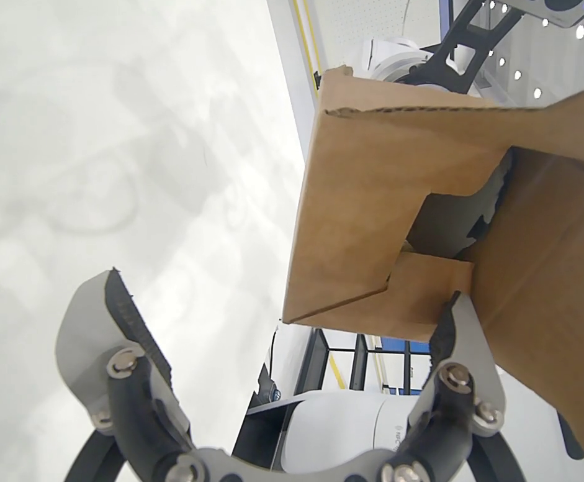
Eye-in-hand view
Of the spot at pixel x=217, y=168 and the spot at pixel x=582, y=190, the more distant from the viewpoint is the spot at pixel x=217, y=168.
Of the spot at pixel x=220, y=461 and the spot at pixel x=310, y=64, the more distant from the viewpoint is the spot at pixel x=310, y=64.
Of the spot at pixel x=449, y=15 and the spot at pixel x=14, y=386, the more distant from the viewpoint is the spot at pixel x=449, y=15.
